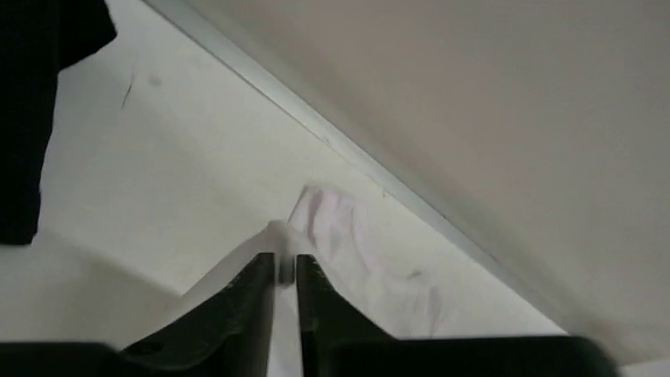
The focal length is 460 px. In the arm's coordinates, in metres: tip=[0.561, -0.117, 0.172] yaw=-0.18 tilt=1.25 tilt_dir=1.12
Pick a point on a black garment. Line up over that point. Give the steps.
Black garment: at (18, 5)
Where the gripper would land: (128, 298)
Error right in the picture ≈ -0.081 m
Error up in the picture ≈ 0.118 m
Picture right, in the arm's axes = (cos(yaw), sin(yaw)) = (cos(-0.18), sin(-0.18)) = (0.984, -0.179)
Picture up, in the arm's axes = (-sin(yaw), cos(yaw)) = (0.179, 0.984)
Move = error right × picture right + error up × picture up = -0.081 × (0.984, -0.179) + 0.118 × (0.179, 0.984) = (-0.059, 0.131) m
Goal = tip + move = (0.561, -0.117) + (-0.059, 0.131) = (0.502, 0.014) m
Distance to move = √((-0.059)² + 0.131²) = 0.144 m
Already lined up (within 0.02 m)? 0.144 ≥ 0.02, so no
